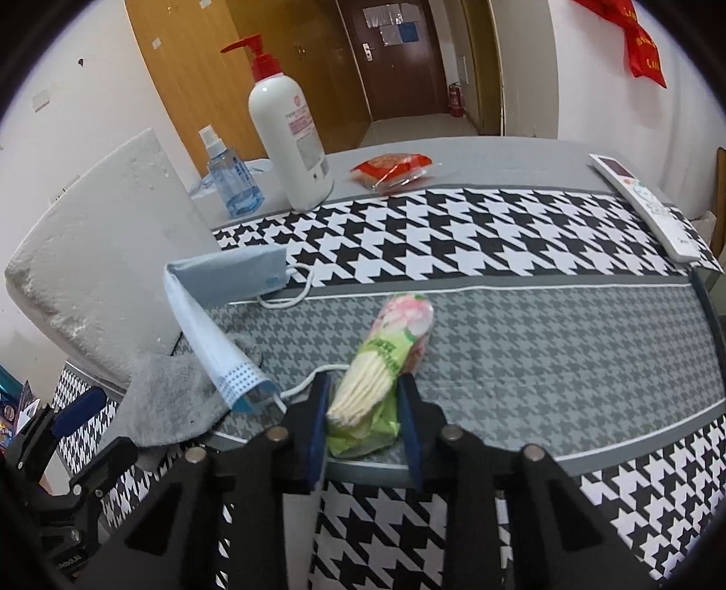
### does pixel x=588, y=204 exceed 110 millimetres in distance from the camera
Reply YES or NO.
YES.

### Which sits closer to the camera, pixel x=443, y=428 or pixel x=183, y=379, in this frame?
pixel x=443, y=428

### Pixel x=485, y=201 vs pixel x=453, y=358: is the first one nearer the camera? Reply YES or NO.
NO.

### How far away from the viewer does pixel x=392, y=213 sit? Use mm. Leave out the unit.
235

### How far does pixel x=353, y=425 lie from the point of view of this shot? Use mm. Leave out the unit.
97

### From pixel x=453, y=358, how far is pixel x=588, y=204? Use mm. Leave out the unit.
219

